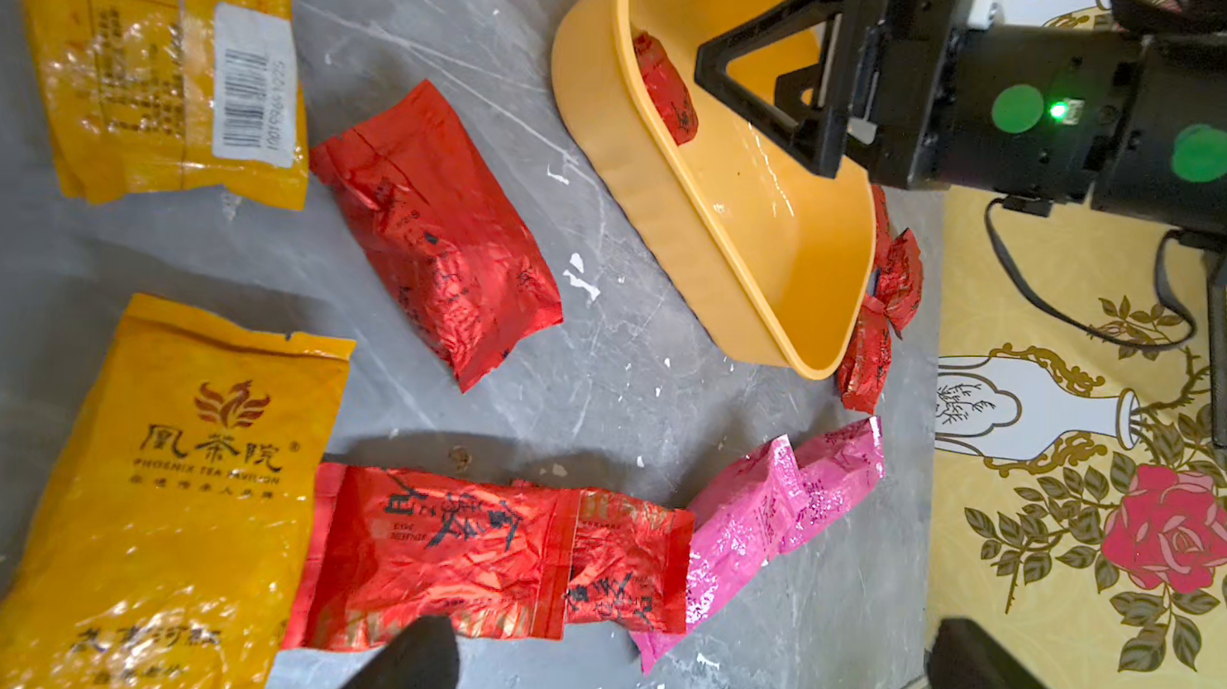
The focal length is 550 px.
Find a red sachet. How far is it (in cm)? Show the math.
Pixel: (446, 241)
Edges: (379, 276), (505, 196)
Size in the image = sqrt((505 - 379)^2 + (276 - 196)^2) = 149 px
True size: about 5.2 cm
Distance from the camera = focal length * true size / size in the image = 550 * 5.2 / 149 = 19.2 cm
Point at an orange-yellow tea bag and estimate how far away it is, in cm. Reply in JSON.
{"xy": [121, 654], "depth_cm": 12.6}
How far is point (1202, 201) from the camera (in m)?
0.176
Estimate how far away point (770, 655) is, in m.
0.403
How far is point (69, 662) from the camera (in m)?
0.121
